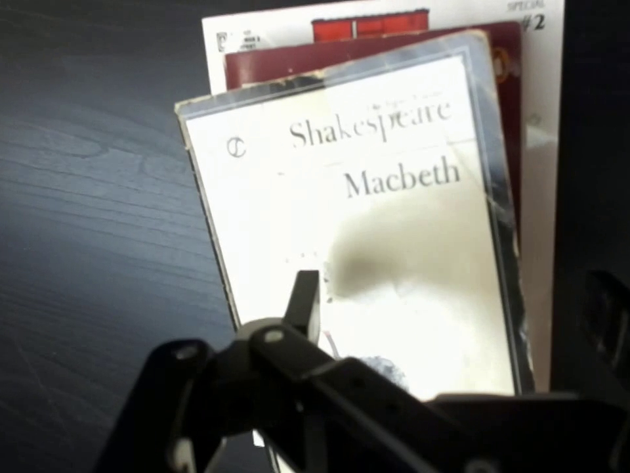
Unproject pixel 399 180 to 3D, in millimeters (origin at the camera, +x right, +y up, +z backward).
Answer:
(28, 18, -154)

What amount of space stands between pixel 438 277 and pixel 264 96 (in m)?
0.083

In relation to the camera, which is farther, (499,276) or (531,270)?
(531,270)

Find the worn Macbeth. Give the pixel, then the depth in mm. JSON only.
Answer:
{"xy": [406, 230], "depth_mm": 157}

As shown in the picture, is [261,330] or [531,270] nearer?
[261,330]

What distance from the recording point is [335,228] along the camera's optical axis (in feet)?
0.539

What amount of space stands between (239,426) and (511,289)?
93 millimetres

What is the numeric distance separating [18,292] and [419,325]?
0.214 meters

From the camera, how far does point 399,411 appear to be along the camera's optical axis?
83mm

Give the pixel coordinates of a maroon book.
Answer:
(302, 63)

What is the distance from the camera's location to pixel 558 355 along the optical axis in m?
0.194

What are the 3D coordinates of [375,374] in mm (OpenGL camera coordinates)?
(12, -27, -93)

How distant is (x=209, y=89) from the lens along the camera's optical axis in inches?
8.16

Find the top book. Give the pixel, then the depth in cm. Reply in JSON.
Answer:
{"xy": [354, 223], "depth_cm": 16.2}

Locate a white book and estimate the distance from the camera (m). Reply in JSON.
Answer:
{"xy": [539, 197], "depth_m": 0.175}

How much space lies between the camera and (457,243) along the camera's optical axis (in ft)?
0.501

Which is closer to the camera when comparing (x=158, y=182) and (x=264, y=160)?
(x=264, y=160)

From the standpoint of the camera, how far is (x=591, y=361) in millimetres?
191

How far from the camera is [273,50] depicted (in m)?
0.177

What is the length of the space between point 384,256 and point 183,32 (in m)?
0.127

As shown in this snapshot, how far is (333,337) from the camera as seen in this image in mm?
174
